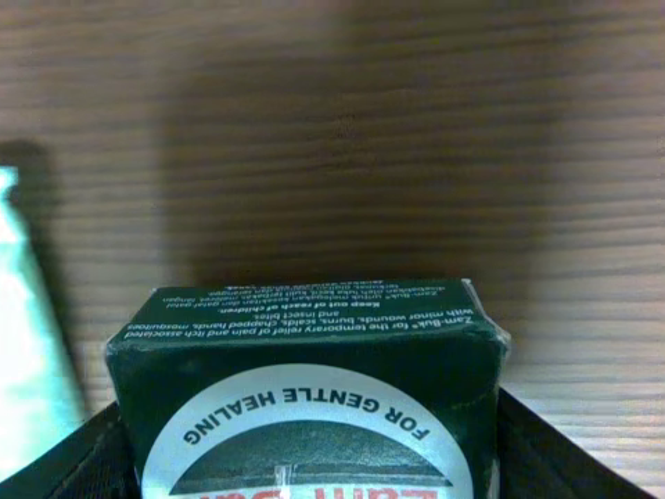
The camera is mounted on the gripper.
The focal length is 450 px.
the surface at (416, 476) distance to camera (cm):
7.2
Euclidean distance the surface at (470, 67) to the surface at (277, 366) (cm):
6.2
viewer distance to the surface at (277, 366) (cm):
6.8
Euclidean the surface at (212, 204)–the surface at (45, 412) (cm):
6.7
